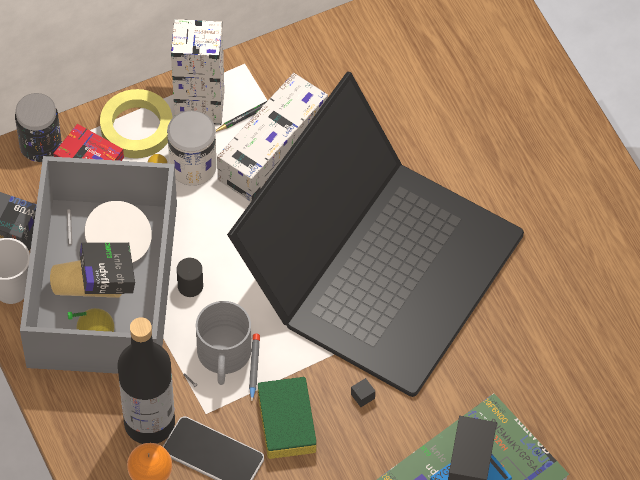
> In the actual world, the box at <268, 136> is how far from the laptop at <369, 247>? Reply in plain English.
My estimate is 0.23 m.
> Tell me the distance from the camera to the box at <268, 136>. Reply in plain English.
The camera is 4.05 m from the box at <268, 136>.
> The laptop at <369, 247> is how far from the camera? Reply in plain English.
I'd estimate 4.03 m.
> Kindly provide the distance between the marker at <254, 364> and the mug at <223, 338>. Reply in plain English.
About 0.07 m.
